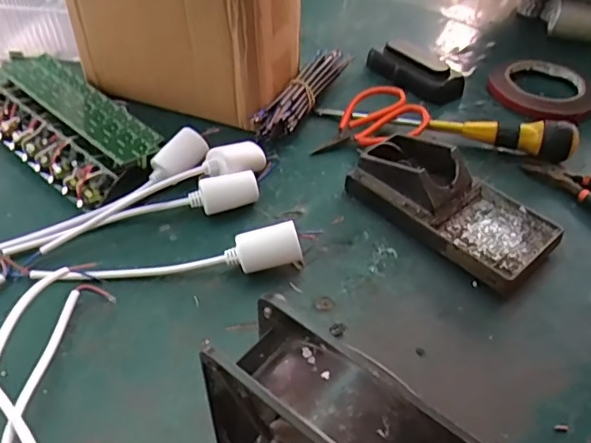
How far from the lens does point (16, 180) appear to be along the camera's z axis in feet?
1.51

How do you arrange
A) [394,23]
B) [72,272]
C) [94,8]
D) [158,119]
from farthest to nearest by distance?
1. [394,23]
2. [158,119]
3. [94,8]
4. [72,272]

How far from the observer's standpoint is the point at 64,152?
448 mm

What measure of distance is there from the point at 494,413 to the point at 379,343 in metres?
0.08

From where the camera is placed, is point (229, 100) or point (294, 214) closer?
point (294, 214)

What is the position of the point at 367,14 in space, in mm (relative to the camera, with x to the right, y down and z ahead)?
(95, -274, 711)

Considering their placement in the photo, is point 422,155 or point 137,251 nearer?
point 137,251

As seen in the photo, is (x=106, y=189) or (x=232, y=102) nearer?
(x=106, y=189)

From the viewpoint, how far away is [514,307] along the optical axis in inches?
14.91

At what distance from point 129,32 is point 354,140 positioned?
0.721 feet

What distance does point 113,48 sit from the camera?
0.49m

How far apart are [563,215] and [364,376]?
31.8 cm

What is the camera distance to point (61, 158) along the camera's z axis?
17.55 inches

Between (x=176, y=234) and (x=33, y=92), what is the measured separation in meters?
0.21

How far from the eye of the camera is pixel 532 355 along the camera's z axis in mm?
356

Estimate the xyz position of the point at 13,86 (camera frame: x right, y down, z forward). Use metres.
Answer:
(-0.261, -0.125, 0.508)

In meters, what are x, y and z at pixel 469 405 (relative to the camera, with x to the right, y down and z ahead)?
(0.107, 0.114, 0.329)

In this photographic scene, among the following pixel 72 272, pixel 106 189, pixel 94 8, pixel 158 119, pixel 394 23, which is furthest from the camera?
pixel 394 23

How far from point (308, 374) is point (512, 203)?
0.936ft

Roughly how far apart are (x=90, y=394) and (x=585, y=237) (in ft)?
1.25

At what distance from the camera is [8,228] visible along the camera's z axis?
0.42 m

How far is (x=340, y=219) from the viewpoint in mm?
437

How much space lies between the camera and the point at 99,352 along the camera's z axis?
1.141 ft
